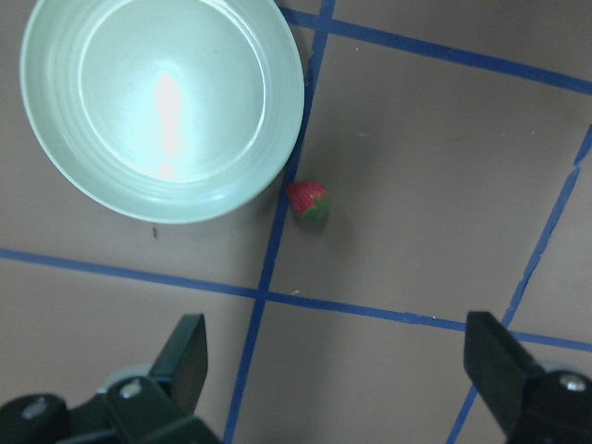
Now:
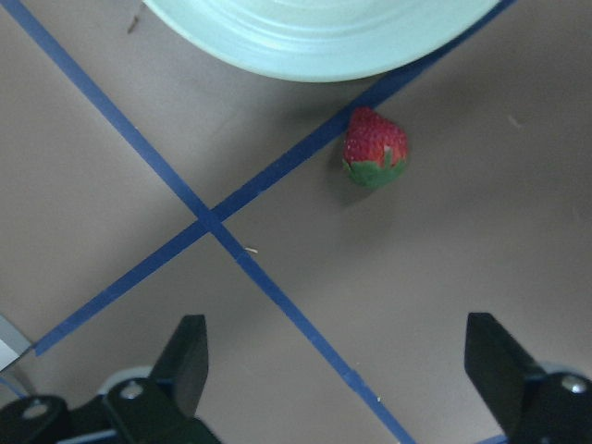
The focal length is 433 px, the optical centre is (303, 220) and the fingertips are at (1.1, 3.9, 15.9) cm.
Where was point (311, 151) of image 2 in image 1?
[282, 222]
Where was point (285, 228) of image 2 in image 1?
[301, 267]
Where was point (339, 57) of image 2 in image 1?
[258, 174]
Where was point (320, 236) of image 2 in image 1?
[322, 257]
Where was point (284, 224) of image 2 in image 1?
[299, 266]
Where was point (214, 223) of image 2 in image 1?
[264, 294]
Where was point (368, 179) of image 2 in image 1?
[316, 215]
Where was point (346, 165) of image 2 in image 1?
[301, 217]
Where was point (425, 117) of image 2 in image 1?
[320, 165]
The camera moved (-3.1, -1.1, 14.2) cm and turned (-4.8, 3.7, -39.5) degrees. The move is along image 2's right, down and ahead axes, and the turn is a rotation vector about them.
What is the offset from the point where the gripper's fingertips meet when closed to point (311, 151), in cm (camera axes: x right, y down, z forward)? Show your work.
In image 1: (282, 222)
Lens distortion: small
Without the rotation = (282, 222) rotated by (4.8, -3.7, 39.5) degrees = (272, 165)
Disparity in x = 272 − 311 = -39 px
Pixels from centre = 272 − 303 = -31 px
Depth = (focal length × move right − pixels from centre × move ahead) / disparity = (433 × (-3.1) − (-31) × 14.2) / (-39) = (-1342.3 − (-440.2)) / (-39) = -902.1 / (-39) = 23.1 cm
Right of the camera = (x − centre x) × depth / focal length = (311 − 303) × 23.1 / 433 = 0.4 cm
Down from the camera = (y − centre y) × depth / focal length = (151 − 220) × 23.1 / 433 = -3.7 cm
Offset = (right, down, depth) − fingertips = (0.4, -3.7, 23.1) − (1.1, 3.9, 15.9) = (-0.7, -7.6, 7.2) cm
Would the fingertips close on that exact spot? no
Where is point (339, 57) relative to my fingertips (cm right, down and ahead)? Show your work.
In image 1: (258, 174)
Lens distortion: small
Without the rotation = (258, 174) rotated by (4.8, -3.7, 39.5) degrees = (284, 111)
Disparity in x = 284 − 339 = -55 px
Pixels from centre = 284 − 303 = -19 px
Depth = (focal length × move right − pixels from centre × move ahead) / disparity = (433 × (-3.1) − (-19) × 14.2) / (-55) = (-1342.3 − (-269.8)) / (-55) = -1072.5 / (-55) = 19.5 cm
Right of the camera = (x − centre x) × depth / focal length = (339 − 303) × 19.5 / 433 = 1.6 cm
Down from the camera = (y − centre y) × depth / focal length = (57 − 220) × 19.5 / 433 = -7.3 cm
Offset = (right, down, depth) − fingertips = (1.6, -7.3, 19.5) − (1.1, 3.9, 15.9) = (0.5, -11.2, 3.6) cm
Would the fingertips close on that exact spot? no
